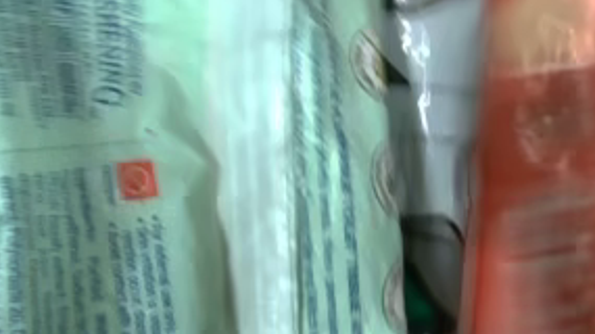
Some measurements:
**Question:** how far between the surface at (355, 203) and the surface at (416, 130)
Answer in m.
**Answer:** 0.029 m

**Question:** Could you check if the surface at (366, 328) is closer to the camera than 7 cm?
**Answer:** no

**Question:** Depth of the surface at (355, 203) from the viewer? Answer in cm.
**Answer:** 10.6 cm

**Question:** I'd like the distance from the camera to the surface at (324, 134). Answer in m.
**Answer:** 0.104 m

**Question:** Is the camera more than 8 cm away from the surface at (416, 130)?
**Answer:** yes

